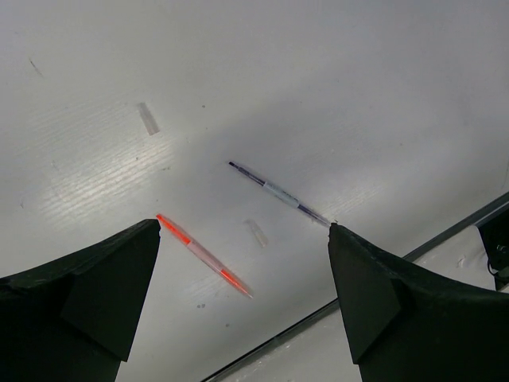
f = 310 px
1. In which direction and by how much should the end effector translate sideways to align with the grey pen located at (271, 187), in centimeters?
It comes to 2.4 cm to the right.
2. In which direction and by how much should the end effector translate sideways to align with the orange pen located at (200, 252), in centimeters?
It comes to 5.4 cm to the left.
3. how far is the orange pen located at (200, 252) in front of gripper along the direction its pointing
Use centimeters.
Something like 8.8 cm.
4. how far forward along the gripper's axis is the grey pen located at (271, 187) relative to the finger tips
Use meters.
0.151 m more.
